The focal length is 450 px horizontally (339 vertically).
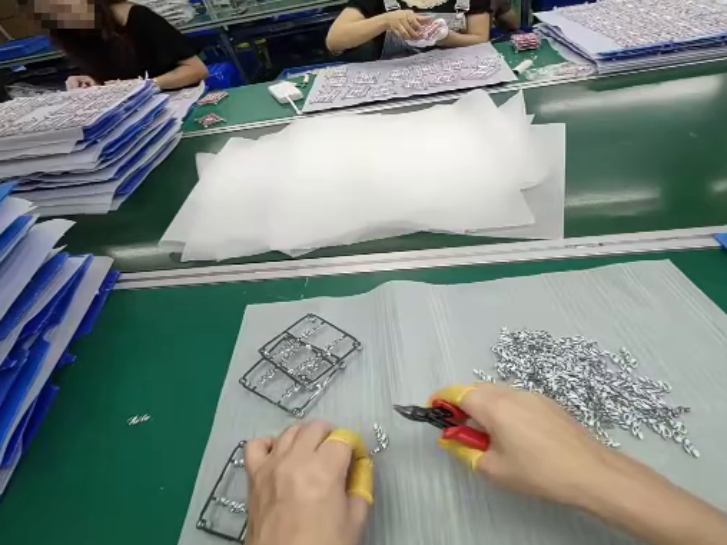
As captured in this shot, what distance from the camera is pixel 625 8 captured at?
105.6cm

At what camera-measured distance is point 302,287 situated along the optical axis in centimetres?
59.3

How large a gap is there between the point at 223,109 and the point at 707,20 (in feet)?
3.994

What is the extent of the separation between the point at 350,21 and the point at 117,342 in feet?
4.007

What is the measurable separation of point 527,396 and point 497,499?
0.120 metres

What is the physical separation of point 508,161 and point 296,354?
1.631ft

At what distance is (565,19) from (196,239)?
3.956ft

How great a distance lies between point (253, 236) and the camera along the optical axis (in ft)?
2.250

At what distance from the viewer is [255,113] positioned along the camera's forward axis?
3.735ft

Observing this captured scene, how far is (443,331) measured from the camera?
0.493 m

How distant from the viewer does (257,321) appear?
0.551 metres

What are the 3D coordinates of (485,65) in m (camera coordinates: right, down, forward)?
(0.300, -0.674, 1.027)

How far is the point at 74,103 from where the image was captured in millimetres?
927

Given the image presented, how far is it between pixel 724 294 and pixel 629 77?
815 mm

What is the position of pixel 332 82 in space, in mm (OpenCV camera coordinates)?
(-88, -702, 1153)

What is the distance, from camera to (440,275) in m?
0.533

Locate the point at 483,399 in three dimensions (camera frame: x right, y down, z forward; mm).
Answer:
(83, 116, 338)

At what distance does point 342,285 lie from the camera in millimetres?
565
